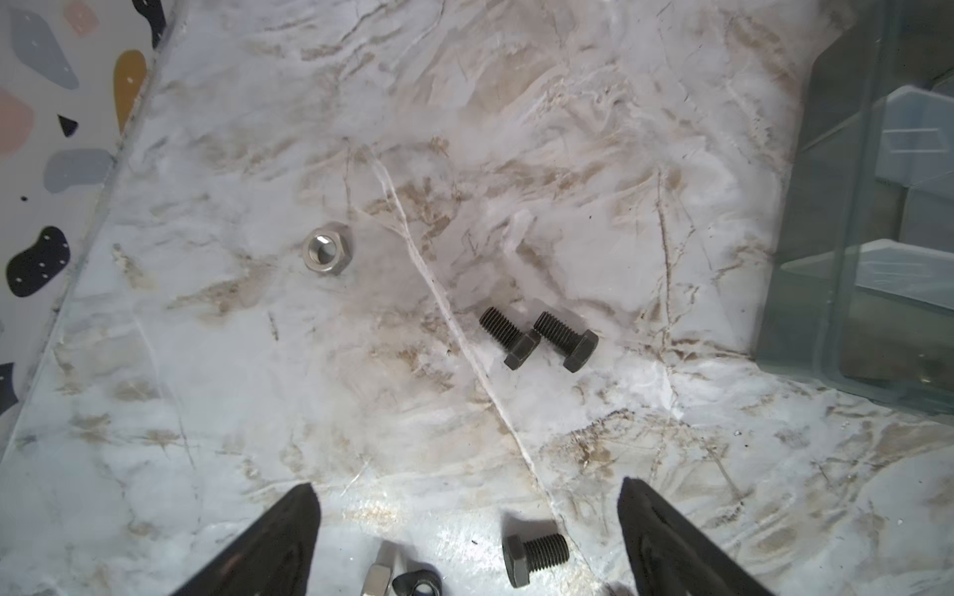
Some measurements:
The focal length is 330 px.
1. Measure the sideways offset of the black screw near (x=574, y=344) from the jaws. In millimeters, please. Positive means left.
-60
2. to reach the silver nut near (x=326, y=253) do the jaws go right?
nope
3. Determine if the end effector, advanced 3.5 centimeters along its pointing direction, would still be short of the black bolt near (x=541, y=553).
yep
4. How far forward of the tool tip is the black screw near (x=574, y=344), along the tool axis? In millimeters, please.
98
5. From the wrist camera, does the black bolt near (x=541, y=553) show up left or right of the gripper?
right
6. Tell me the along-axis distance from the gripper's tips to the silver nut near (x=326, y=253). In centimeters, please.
14.1
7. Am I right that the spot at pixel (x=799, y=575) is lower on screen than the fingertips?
yep
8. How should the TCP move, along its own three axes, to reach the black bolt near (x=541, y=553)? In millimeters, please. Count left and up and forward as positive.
(-40, -104, 47)
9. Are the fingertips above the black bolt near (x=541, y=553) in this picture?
yep
